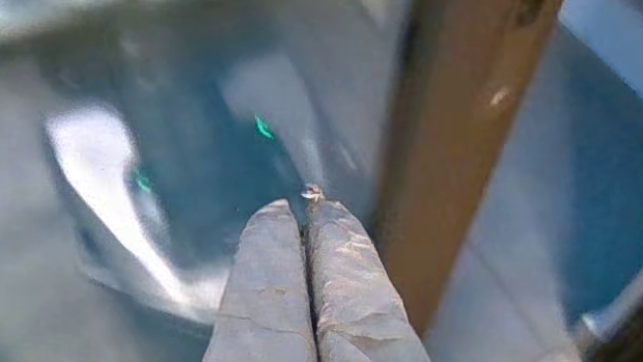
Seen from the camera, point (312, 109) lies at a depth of 1.846 meters.
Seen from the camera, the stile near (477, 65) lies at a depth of 0.447 meters.
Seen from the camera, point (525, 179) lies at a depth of 1.713 meters.
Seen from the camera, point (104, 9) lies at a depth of 1.961 meters.
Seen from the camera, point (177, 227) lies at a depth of 1.572 meters.
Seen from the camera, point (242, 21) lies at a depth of 2.077 meters.
